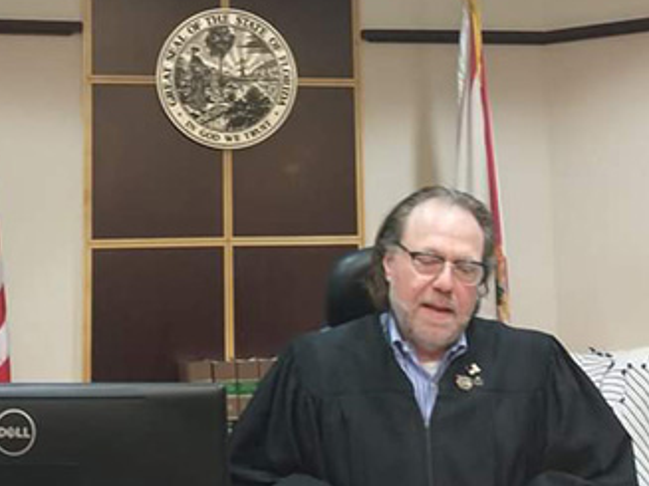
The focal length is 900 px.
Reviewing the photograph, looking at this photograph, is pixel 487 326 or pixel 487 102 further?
pixel 487 102

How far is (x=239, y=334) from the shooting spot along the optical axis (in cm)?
346

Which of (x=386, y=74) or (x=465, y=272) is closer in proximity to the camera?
(x=465, y=272)

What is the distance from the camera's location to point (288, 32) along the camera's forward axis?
3.57 metres

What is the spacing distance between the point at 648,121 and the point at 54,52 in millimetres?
2309

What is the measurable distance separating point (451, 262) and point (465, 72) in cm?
185

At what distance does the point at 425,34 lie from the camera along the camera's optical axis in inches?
146

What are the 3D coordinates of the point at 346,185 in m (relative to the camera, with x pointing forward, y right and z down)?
(3.59, 0.08, -0.23)

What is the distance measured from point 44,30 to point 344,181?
1.29m

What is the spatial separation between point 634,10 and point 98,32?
210 cm

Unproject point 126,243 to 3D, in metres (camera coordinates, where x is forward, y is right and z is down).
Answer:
(3.37, -0.75, 0.00)

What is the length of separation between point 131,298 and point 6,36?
110 centimetres

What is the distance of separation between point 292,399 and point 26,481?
898 mm

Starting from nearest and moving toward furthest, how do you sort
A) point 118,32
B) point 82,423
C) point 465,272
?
point 82,423 → point 465,272 → point 118,32

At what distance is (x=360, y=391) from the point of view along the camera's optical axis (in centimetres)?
183

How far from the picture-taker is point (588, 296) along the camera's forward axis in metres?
3.70

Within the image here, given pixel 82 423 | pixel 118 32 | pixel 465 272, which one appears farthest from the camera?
pixel 118 32

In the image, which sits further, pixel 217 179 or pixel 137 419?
pixel 217 179

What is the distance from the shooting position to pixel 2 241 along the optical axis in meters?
3.27

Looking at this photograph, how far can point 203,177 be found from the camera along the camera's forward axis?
11.4 ft

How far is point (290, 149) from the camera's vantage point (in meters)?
3.55

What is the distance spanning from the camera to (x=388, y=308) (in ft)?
6.69

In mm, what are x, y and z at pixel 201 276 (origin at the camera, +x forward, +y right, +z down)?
(3441, -474, 130)
